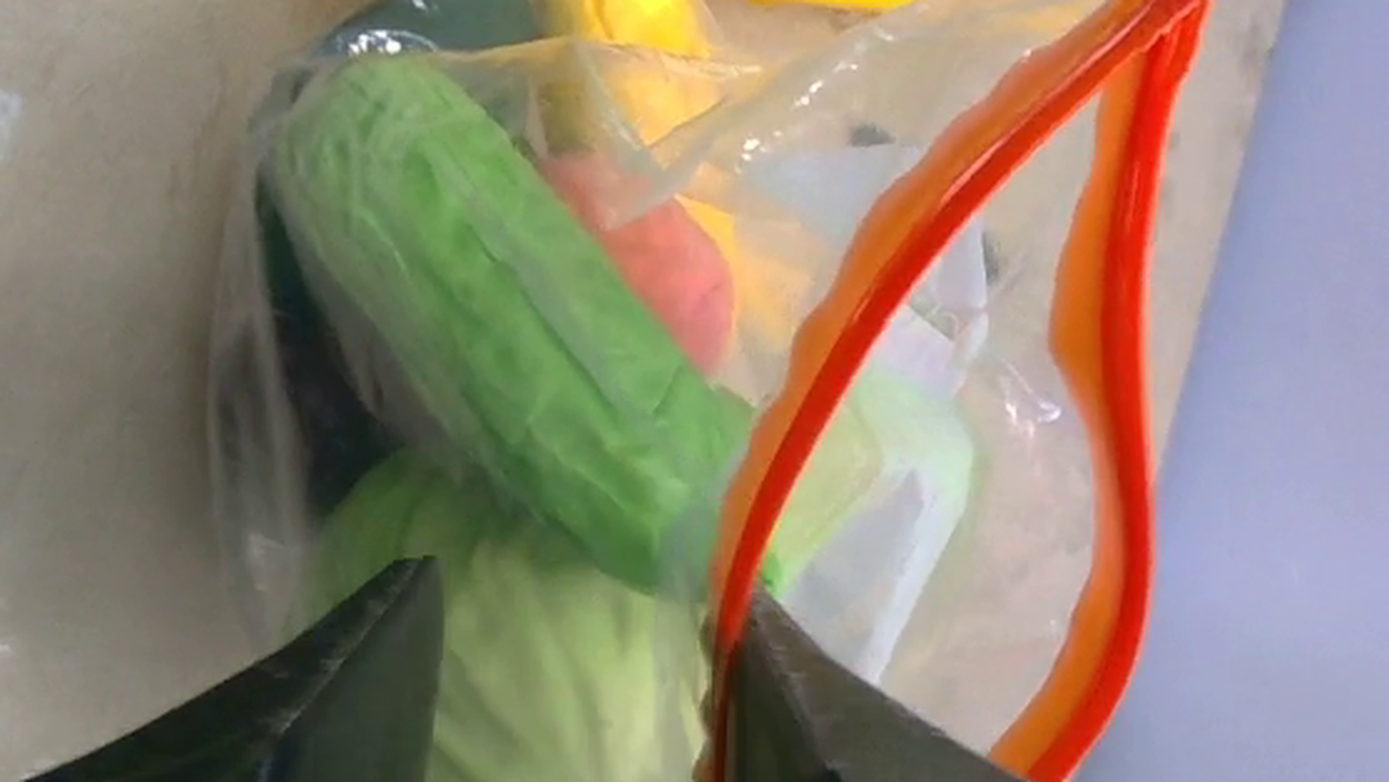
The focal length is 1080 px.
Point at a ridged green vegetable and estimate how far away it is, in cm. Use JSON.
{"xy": [563, 394], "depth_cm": 18.5}
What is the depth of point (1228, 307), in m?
0.843
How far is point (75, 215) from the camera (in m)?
0.279
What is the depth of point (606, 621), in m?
0.196
